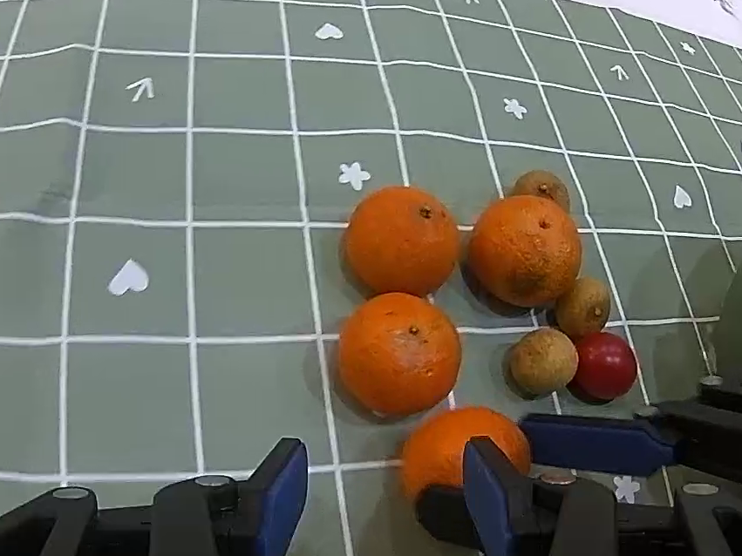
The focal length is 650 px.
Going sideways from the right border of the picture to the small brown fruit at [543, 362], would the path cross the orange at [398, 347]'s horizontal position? no
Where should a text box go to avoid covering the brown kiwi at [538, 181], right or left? left
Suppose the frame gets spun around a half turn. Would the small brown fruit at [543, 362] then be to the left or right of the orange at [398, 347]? left
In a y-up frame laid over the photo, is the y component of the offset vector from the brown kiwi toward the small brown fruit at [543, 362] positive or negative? negative
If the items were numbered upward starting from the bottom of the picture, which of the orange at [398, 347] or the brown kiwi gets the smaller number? the orange
